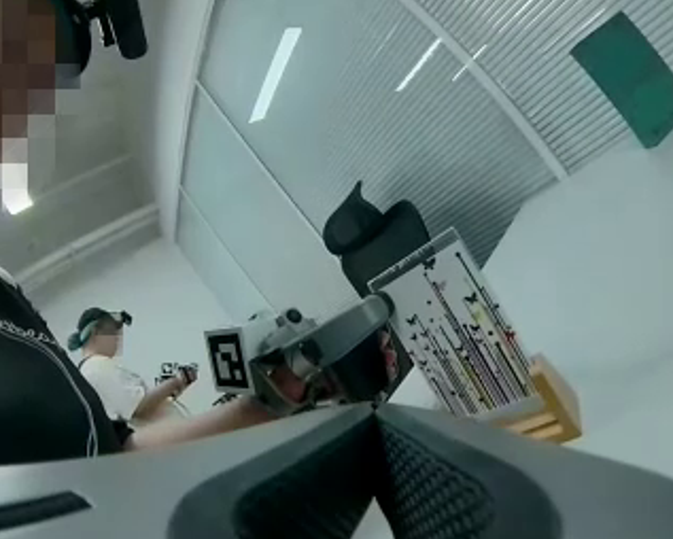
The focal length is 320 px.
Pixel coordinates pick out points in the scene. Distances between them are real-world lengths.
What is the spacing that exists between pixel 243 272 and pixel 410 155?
1984 millimetres

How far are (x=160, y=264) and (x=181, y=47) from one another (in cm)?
256.8

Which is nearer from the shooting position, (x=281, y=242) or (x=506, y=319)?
(x=506, y=319)

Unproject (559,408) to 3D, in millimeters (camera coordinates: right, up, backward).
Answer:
(160, -106, -192)

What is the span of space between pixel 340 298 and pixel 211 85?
1.504 metres

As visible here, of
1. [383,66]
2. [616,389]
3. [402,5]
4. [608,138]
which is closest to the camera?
[616,389]

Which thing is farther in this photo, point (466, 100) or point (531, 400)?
point (466, 100)

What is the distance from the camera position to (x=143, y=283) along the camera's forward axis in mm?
3490

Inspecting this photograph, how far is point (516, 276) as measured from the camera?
511 mm

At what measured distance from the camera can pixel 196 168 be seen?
2363mm

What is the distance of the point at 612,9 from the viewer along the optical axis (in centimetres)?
46.4

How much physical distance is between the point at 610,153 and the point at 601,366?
0.711 m

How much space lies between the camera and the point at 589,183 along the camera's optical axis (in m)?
0.581

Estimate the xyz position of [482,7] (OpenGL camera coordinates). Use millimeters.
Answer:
(394, 745, -678)

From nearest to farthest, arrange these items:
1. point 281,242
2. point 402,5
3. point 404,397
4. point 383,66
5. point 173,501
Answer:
point 173,501 → point 404,397 → point 402,5 → point 383,66 → point 281,242

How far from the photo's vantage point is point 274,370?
29.9 centimetres

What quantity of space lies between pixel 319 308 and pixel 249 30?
1.669 metres

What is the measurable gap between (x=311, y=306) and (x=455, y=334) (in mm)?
2004

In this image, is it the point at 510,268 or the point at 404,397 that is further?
the point at 510,268

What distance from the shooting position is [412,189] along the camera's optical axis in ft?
3.917

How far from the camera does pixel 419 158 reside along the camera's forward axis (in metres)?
1.103

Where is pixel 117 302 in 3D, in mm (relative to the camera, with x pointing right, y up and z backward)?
(-2459, -386, -3322)

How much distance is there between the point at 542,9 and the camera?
58.0 centimetres
